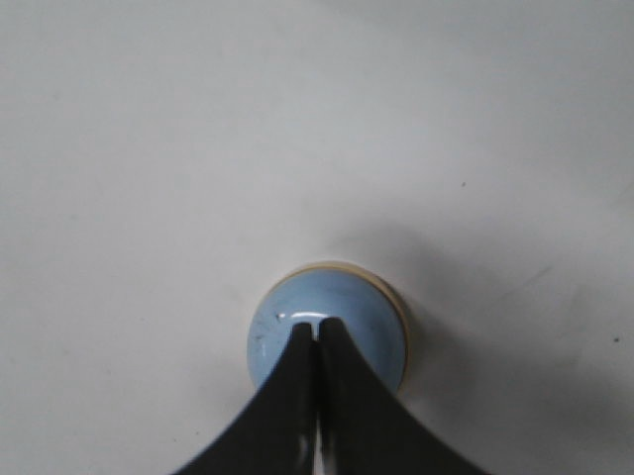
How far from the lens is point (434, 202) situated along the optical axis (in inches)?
7.64

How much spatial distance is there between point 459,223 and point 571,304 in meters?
0.051

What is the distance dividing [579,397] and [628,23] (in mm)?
142

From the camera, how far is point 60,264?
0.709ft

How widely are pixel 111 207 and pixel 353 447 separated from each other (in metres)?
0.178

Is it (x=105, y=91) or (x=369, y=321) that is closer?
(x=369, y=321)

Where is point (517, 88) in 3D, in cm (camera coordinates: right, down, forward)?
(7.9, -5.3, 18.9)

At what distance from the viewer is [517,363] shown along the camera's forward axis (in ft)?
0.621

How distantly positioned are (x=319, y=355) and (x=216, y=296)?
117 mm

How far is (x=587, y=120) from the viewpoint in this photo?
0.611 ft

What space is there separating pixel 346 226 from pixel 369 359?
0.057 meters

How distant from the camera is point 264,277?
0.668ft

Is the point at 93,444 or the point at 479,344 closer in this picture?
the point at 479,344

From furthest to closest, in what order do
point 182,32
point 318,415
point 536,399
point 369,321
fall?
point 182,32, point 536,399, point 369,321, point 318,415

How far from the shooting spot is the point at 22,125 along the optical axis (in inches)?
8.64

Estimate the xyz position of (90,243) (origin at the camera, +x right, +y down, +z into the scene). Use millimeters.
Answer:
(-97, 8, 214)

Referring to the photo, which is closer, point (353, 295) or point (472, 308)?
point (353, 295)

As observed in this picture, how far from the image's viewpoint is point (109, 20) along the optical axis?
0.214m

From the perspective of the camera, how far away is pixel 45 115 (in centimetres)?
21.8

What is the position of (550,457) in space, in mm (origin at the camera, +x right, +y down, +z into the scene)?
(90, 89, 188)

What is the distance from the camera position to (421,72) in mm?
194

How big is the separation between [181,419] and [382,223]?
11.9cm

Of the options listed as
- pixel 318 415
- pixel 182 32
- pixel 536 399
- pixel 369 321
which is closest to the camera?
pixel 318 415
